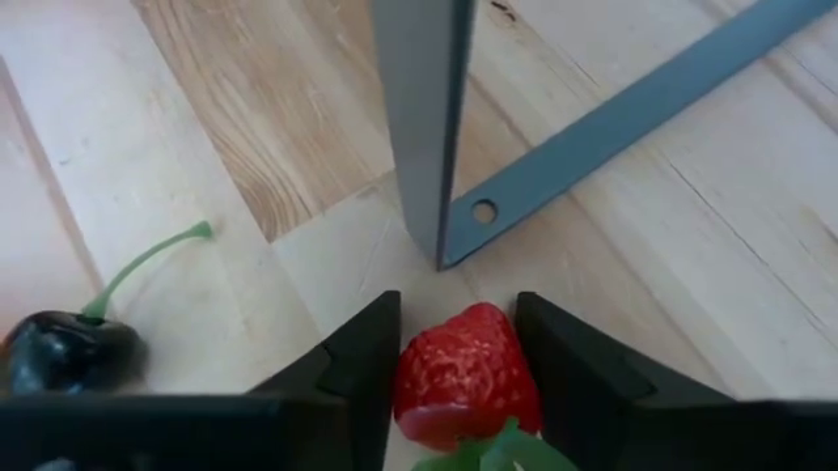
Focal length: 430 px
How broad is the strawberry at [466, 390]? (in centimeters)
2.8cm
